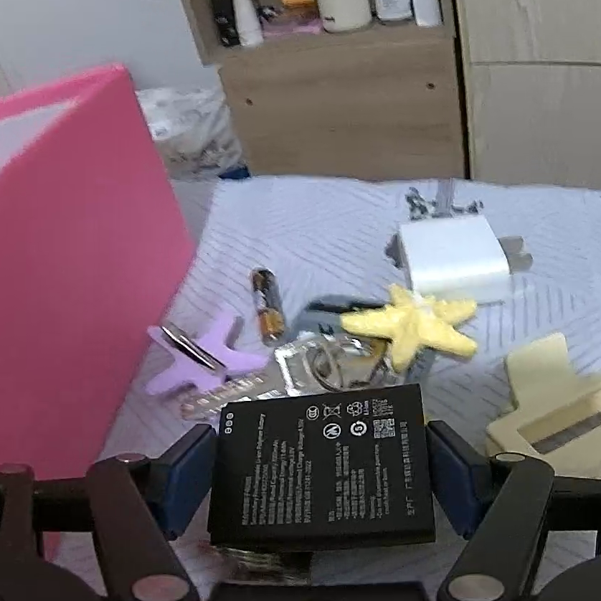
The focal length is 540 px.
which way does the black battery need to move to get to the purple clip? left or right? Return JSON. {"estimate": "left"}
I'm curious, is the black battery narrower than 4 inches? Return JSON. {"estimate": true}
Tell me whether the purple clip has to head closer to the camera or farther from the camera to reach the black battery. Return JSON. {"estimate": "closer"}
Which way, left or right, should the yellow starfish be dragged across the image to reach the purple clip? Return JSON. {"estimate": "left"}
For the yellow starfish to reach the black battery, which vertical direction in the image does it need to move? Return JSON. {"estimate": "down"}
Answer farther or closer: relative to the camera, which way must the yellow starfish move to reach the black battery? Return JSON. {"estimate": "closer"}
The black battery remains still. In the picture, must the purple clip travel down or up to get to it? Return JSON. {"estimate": "down"}
